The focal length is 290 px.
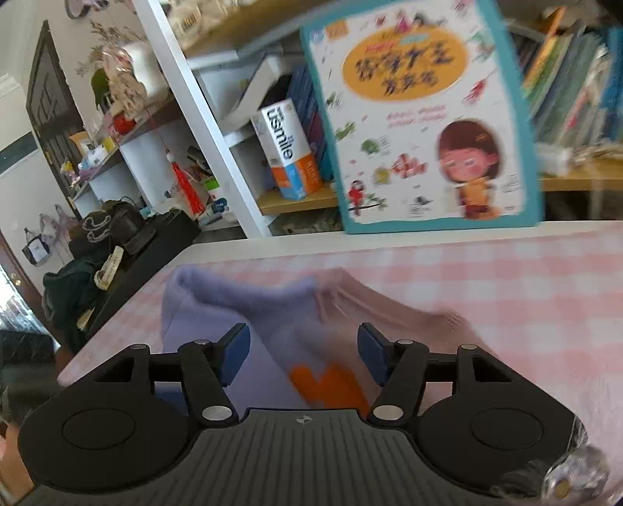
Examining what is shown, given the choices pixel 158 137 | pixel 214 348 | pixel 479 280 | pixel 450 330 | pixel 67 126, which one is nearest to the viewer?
pixel 214 348

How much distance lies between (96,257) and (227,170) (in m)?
0.435

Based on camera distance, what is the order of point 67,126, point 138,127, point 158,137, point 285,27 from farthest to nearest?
1. point 67,126
2. point 158,137
3. point 138,127
4. point 285,27

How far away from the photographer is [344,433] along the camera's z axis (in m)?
0.051

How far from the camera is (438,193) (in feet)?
0.930

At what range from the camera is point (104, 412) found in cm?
4.8

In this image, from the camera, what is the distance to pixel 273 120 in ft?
1.189

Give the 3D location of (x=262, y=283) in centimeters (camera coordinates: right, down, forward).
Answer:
(-4.7, 2.9, 35.2)

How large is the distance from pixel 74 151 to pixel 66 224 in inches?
34.81

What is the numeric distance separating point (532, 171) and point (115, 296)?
2.172 feet

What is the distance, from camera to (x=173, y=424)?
0.050 metres

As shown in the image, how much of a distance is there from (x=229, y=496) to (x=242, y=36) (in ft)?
1.636

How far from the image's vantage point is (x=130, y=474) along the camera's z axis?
3.5cm

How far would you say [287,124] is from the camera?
1.235 feet

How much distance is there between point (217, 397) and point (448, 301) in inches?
8.17

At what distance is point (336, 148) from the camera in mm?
332

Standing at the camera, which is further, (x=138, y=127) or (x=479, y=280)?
(x=138, y=127)

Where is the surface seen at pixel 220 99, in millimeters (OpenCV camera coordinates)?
(-140, -275, 435)

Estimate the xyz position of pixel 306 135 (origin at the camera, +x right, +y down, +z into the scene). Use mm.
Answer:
(8, -188, 414)

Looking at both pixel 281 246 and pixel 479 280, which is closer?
pixel 479 280

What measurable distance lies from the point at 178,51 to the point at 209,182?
0.279 meters

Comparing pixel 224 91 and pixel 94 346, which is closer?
pixel 94 346

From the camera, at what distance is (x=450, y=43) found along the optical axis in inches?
8.20
